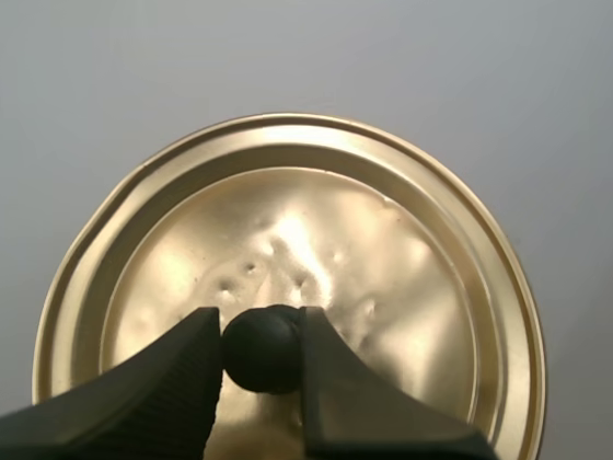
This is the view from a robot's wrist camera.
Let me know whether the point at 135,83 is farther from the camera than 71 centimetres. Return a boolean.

false

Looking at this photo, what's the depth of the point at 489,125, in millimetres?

348 millimetres

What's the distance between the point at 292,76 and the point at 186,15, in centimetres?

9.0 centimetres

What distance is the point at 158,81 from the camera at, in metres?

0.299 metres

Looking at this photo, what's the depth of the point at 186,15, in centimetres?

30.5 centimetres

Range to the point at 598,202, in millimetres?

391 millimetres

